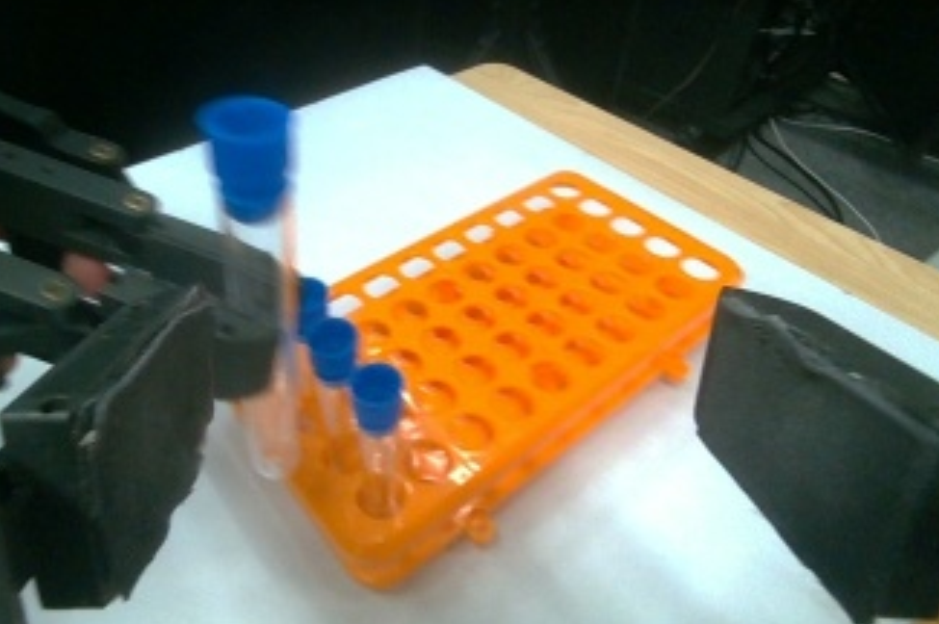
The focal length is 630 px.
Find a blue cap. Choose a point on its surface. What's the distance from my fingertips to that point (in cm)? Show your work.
Where the fingertips would meet: pixel (441, 324), depth ≈ 11.2 cm
Blue cap: pixel (377, 379), depth ≈ 18.3 cm
Forward = object depth - fingertip depth = 18.3 - 11.2 = 7.1 cm
Right of the fingertips ≈ -1.3 cm
Down from the fingertips ≈ 2.0 cm
Distance = √(forward² + right² + down²) = √(7.1² + (-1.3)² + 2.0²) = 7.5 cm
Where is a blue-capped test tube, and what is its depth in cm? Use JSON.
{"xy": [247, 192], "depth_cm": 12.4}
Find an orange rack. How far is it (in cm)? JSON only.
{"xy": [535, 310], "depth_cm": 29.6}
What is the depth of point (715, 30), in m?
1.36
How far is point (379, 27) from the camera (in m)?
1.35
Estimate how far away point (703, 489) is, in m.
0.28
